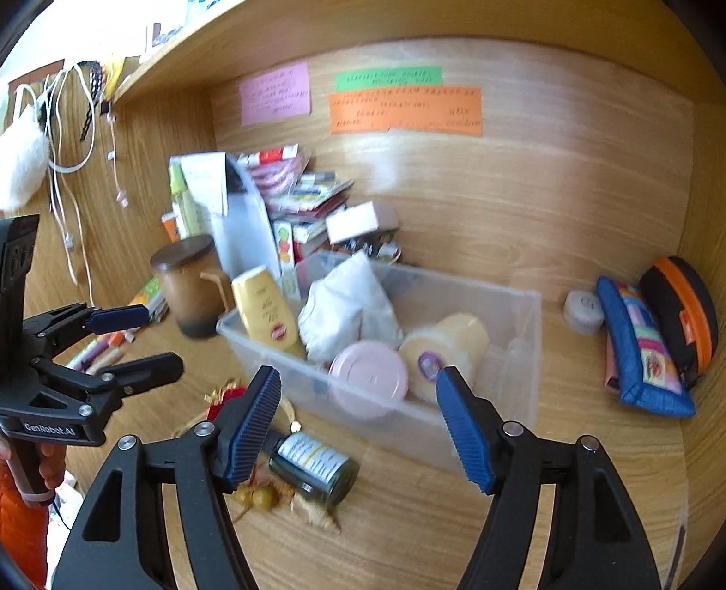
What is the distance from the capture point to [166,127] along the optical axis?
0.34 metres

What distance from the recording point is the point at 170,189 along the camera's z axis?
0.39 m

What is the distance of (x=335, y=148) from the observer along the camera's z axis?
376mm

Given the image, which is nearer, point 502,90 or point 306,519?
point 306,519

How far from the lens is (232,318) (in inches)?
9.52

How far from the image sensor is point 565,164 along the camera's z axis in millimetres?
253

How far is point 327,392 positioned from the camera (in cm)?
19.0

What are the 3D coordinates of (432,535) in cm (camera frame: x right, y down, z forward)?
(4.8, 16.3, 13.9)

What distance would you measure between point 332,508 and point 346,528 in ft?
0.06

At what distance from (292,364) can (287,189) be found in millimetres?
246

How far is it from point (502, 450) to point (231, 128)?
572mm

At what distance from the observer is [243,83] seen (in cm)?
35.7

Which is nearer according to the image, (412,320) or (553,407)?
(553,407)

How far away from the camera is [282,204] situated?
32.5 cm

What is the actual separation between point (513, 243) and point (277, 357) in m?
0.32

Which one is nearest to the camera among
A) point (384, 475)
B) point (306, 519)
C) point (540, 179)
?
point (306, 519)

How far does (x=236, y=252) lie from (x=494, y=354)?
14.53 inches

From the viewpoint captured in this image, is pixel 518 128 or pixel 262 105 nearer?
pixel 518 128

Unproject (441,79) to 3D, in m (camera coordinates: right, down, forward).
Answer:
(0.096, -0.260, 0.263)

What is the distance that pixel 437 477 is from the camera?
0.584 feet

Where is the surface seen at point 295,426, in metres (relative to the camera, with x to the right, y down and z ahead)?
(-0.057, 0.112, 0.222)

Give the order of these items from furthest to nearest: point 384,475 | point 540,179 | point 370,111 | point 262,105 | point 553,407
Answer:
point 262,105 → point 370,111 → point 540,179 → point 553,407 → point 384,475

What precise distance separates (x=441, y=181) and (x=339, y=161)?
15.0cm
